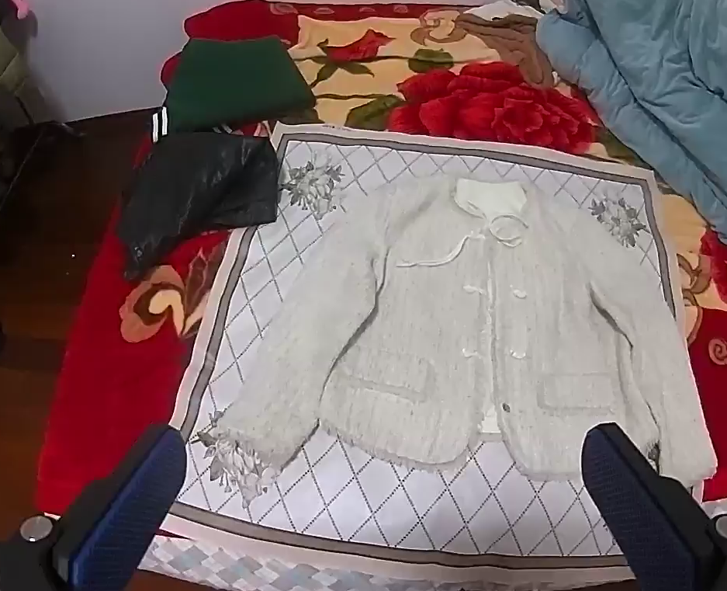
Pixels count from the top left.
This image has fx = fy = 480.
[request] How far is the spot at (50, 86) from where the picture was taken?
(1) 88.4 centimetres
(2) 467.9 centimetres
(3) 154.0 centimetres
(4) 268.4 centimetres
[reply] 3
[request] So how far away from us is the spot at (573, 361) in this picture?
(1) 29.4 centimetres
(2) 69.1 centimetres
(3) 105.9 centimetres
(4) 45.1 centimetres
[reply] 2
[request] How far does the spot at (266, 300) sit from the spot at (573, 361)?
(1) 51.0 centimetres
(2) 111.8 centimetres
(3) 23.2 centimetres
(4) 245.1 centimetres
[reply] 1
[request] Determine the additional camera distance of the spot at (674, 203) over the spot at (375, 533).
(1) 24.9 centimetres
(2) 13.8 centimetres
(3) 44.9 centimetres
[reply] 1
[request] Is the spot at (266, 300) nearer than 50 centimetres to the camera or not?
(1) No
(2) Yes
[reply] 1
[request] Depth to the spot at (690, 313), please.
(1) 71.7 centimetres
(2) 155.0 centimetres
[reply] 1
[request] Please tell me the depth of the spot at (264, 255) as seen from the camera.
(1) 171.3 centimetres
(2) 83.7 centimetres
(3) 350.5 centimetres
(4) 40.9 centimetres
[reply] 2
